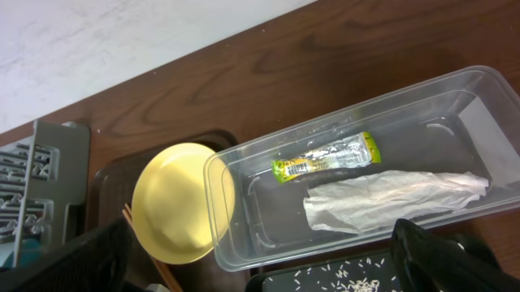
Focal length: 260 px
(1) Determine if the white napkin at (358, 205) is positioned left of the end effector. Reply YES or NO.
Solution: NO.
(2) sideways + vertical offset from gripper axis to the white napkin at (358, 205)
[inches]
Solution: The gripper should go 4.8 inches to the right and 5.1 inches down.
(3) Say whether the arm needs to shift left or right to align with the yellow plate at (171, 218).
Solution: Left, that's it.
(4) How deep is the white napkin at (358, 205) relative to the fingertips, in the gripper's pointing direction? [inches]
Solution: It's 7.4 inches.
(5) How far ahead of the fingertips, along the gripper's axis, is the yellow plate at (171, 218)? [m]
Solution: 0.268 meters.
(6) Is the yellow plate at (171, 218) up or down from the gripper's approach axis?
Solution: Move down.
